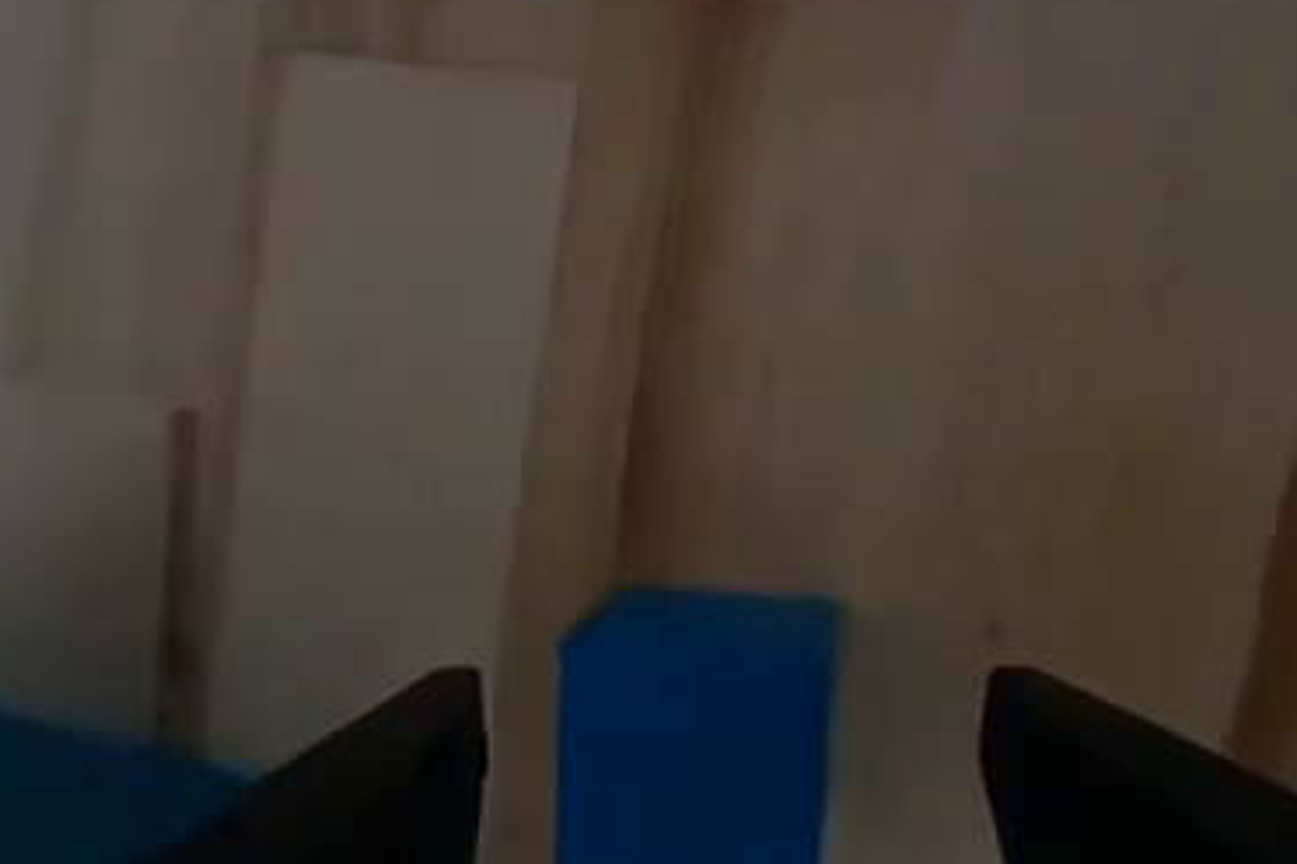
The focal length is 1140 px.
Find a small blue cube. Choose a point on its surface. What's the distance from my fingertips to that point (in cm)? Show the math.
Where the fingertips would meet: pixel (745, 729), depth ≈ 11.0 cm
Small blue cube: pixel (704, 750), depth ≈ 11.8 cm
Forward = object depth − fingertip depth = 11.8 − 11.0 = 0.8 cm
Right of the fingertips ≈ -0.3 cm
Down from the fingertips ≈ 0.4 cm
Distance = √(forward² + right² + down²) = √(0.8² + (-0.3)² + 0.4²) = 0.9 cm
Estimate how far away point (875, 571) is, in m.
0.142
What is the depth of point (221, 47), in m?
0.151
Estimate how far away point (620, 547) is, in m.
0.149
